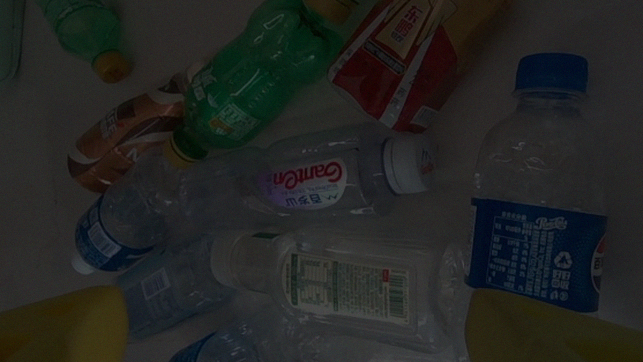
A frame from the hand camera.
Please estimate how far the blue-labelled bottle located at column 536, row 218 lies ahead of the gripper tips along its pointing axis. approx. 9 cm
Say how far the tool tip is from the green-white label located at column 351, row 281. approx. 15 cm
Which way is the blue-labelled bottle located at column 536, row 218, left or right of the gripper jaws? right
